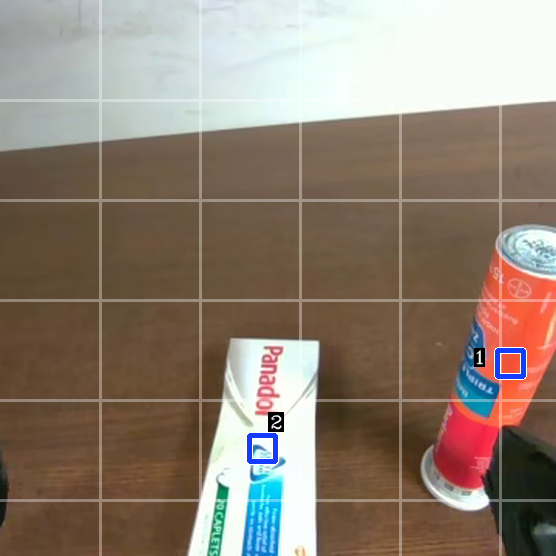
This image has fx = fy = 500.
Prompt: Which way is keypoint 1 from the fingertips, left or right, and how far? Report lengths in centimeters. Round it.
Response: 9 cm to the right

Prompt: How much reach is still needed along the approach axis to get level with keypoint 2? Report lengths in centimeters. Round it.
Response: about 10 cm

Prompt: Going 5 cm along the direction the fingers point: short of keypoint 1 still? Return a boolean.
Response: true

